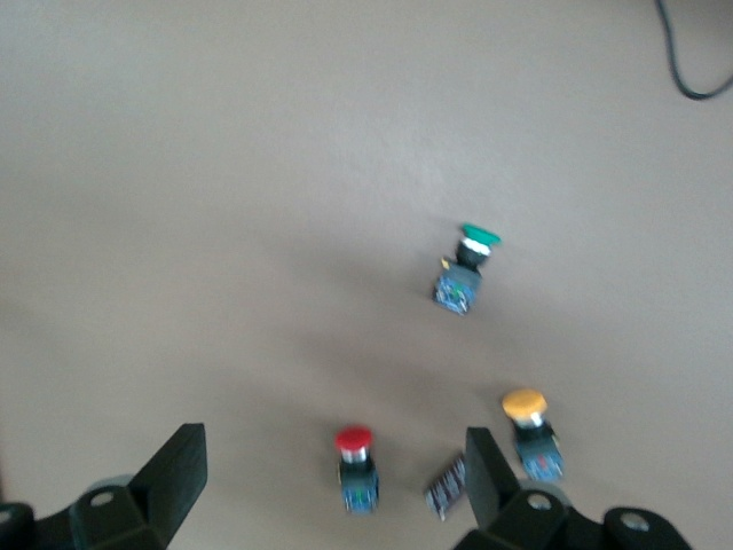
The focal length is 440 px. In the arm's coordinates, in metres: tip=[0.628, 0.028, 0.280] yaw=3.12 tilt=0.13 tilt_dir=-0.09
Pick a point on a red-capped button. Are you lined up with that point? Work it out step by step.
Red-capped button: pixel (352, 438)
Spot straight below the gripper: (391, 306)
Offset right in the image ≈ -0.038 m
Offset up in the image ≈ -0.130 m
Image right, in the arm's axes = (cos(yaw), sin(yaw)) = (cos(3.12), sin(3.12)) = (-1.000, 0.022)
Image up, in the arm's axes = (-sin(yaw), cos(yaw)) = (-0.022, -1.000)
Move = offset right × image right + offset up × image up = -0.038 × (-1.000, 0.022) + (-0.130) × (-0.022, -1.000) = (0.041, 0.129) m
Goal = tip + move = (0.628, 0.028) + (0.041, 0.129) = (0.669, 0.157) m
Distance to move = √(0.041² + 0.129²) = 0.135 m
Lined up (within 0.02 m)? 0.135 ≥ 0.02, so no
